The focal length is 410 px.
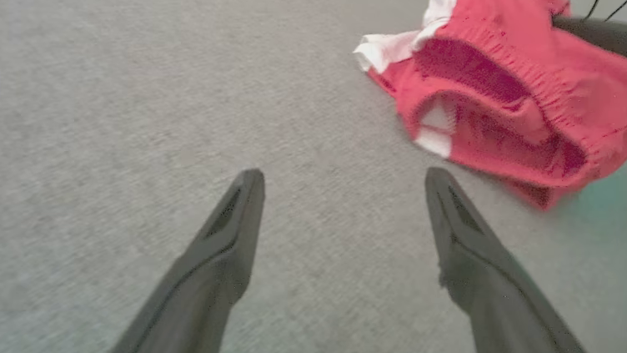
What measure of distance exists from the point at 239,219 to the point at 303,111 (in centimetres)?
13.6

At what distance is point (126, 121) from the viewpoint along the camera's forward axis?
0.573ft

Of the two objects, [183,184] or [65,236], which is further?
[183,184]

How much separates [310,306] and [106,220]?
7.4 centimetres

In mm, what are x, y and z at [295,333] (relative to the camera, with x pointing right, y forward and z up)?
(-5, 133, -50)

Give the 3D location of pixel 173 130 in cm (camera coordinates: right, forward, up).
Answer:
(-6.0, 17.8, 2.0)

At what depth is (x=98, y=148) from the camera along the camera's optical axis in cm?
16.0

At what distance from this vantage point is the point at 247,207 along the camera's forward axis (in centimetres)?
9.3

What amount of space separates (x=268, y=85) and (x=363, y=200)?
0.289 feet

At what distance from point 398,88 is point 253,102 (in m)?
0.094

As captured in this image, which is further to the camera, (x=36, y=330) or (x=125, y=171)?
(x=125, y=171)

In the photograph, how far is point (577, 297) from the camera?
0.600 ft

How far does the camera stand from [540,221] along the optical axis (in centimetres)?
21.3

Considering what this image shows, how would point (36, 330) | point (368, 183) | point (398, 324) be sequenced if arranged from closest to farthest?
point (36, 330) → point (398, 324) → point (368, 183)

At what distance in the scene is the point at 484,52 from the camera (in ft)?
0.680

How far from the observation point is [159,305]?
70 mm

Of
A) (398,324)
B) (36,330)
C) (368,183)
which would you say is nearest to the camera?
(36,330)

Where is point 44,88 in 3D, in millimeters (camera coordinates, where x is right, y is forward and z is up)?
(-115, 177, 38)

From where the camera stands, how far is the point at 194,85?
0.206 m

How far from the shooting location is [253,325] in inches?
5.14

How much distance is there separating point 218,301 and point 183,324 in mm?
11

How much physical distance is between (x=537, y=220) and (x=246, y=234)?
7.18 inches

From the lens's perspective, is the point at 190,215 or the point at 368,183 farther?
the point at 368,183
